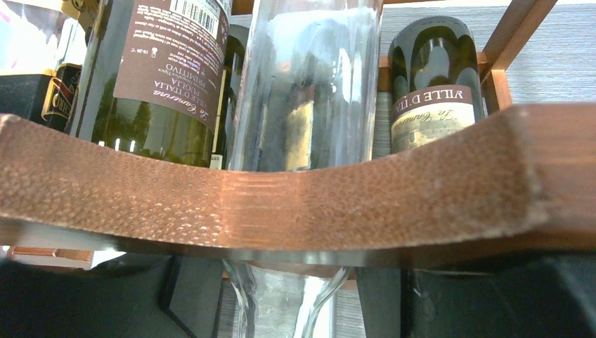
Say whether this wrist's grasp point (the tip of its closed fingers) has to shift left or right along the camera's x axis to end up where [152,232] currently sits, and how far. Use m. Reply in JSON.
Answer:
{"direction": "left", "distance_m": 0.029}

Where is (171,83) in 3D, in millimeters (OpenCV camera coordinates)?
(-64, -46, 157)

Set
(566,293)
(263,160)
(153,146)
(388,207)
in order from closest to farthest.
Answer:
(566,293) → (388,207) → (263,160) → (153,146)

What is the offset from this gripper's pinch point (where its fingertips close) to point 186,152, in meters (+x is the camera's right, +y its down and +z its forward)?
(-0.056, -0.029, 0.016)

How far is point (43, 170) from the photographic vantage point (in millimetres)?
65

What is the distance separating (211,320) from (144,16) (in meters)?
0.153

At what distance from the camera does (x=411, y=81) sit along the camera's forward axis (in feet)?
0.842

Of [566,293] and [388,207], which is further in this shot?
[388,207]

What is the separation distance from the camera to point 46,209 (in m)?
0.064

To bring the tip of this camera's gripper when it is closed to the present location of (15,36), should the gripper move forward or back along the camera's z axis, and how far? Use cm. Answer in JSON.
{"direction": "forward", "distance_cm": 3.4}

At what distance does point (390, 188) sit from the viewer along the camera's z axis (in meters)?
0.061

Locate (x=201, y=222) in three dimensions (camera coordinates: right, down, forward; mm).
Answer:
(-22, 12, 71)

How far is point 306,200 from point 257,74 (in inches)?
2.16

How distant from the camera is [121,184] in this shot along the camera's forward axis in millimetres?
71

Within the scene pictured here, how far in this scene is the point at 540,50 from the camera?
339 mm

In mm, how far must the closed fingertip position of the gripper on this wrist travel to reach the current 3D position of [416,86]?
173

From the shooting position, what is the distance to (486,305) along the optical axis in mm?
31

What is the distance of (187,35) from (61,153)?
115mm

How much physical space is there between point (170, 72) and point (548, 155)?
0.160m

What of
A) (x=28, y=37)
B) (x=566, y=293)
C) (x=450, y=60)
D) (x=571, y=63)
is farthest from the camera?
(x=571, y=63)

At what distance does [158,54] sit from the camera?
6.05 inches

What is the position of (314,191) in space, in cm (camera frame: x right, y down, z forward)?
(0.5, 0.4, 7.0)

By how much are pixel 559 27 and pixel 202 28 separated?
1.346 feet

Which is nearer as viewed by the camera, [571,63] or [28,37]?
[28,37]

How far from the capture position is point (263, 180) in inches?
2.94

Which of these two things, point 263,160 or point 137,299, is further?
point 263,160

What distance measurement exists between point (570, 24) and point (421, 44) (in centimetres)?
23.1
